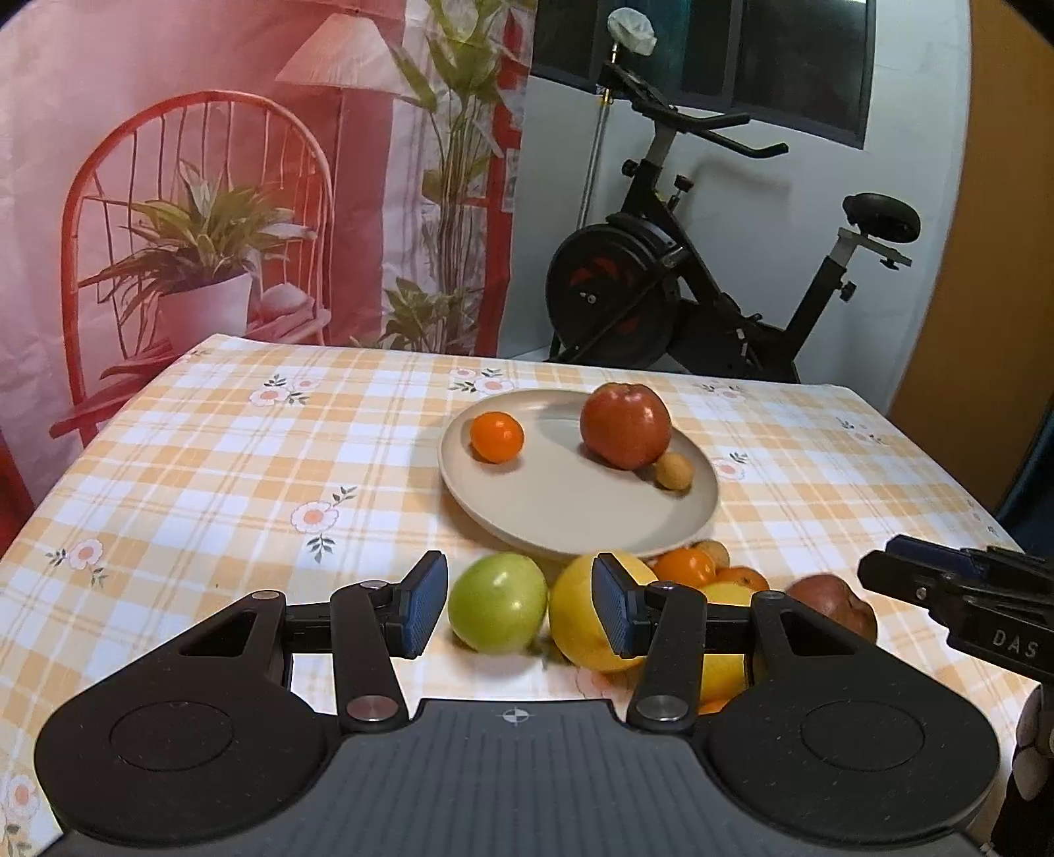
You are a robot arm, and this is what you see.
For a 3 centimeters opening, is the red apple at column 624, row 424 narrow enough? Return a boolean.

False

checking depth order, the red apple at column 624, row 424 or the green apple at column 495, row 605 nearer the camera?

The green apple.

